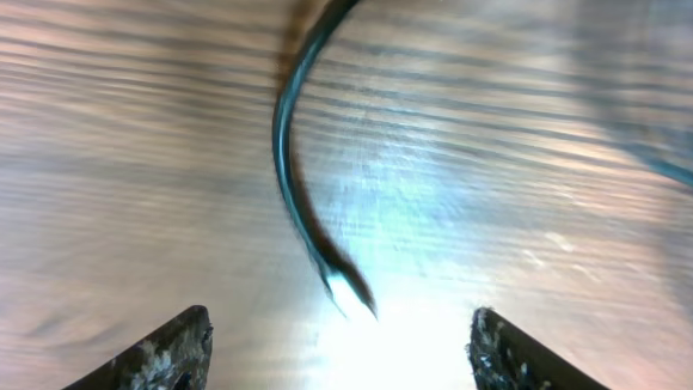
What's the depth to the point at (234, 223), in centimetres? Answer: 15.0
What's the depth to the point at (143, 64), in centimetres? Answer: 11.8
Camera distance of the point at (86, 268), in centimetres? Answer: 17.4
